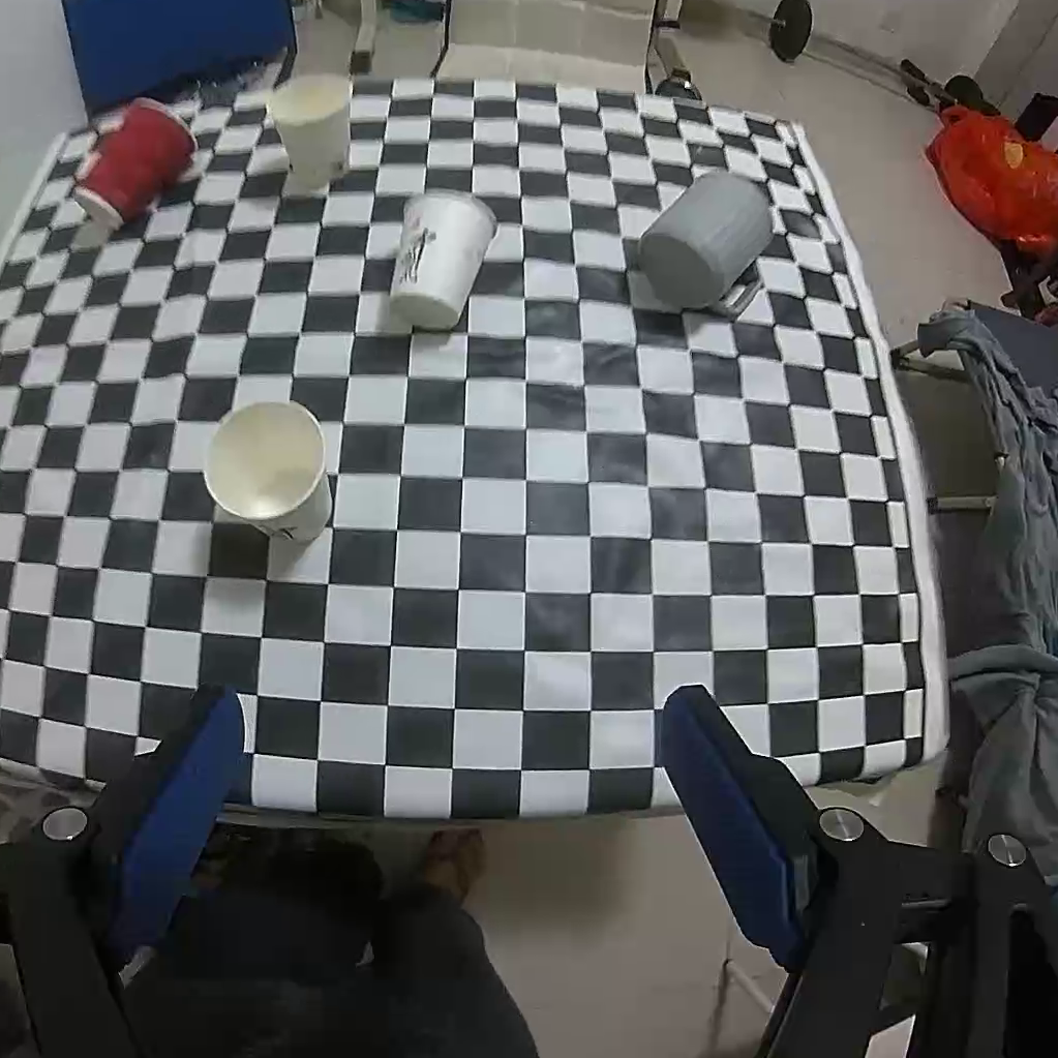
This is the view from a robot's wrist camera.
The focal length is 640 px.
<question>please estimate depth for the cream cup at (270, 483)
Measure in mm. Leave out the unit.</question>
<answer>376</answer>
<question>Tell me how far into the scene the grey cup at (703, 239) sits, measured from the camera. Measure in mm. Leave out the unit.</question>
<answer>431</answer>
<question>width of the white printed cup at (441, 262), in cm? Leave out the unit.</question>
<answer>6.3</answer>
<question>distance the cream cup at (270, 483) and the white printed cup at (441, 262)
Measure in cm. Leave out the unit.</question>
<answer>20.6</answer>
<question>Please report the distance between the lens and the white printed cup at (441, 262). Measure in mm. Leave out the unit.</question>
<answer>442</answer>
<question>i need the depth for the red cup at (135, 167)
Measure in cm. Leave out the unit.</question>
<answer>48.8</answer>
